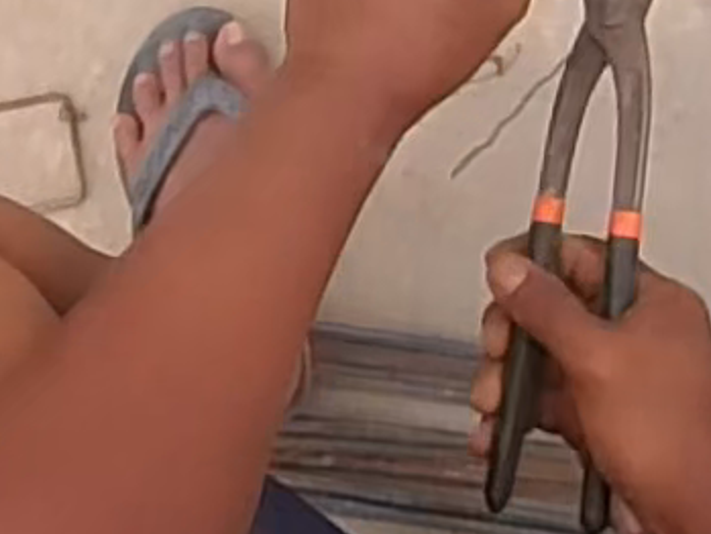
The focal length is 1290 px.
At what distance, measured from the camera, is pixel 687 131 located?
31.38 inches

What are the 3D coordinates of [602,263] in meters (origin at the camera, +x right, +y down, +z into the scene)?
(0.096, -0.001, 0.508)

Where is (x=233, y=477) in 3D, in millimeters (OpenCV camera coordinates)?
(-35, 60, 375)

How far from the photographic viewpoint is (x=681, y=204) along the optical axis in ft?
2.640

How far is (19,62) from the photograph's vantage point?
2.628 ft

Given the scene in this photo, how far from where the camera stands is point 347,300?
0.813 meters

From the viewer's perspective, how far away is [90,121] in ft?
2.649

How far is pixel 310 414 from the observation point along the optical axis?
0.814 meters

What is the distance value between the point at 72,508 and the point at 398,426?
47.7 centimetres

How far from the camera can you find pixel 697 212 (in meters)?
0.806

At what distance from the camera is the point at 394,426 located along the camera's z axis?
811 millimetres

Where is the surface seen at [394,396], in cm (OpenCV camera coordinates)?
(2.4, 8.0, 81.1)

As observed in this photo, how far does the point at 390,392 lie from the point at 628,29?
36.7cm

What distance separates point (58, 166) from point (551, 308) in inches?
16.70

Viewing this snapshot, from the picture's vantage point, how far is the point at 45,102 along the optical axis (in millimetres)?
805
